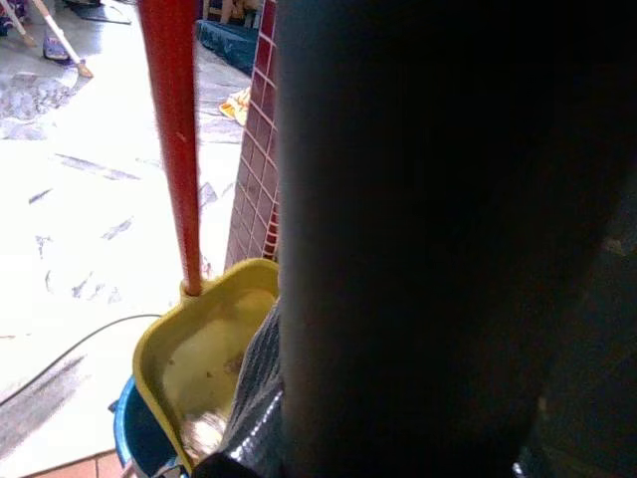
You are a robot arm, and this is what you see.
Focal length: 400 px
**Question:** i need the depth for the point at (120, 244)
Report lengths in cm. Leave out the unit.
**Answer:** 118.7

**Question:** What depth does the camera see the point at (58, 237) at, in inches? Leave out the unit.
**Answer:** 45.4

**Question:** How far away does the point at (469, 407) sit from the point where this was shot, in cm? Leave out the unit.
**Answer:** 6.8

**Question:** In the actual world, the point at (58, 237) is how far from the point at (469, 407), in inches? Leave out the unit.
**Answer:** 52.6

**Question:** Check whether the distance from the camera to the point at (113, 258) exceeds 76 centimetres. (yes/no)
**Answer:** Yes.

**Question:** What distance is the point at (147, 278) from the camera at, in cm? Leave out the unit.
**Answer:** 110.4

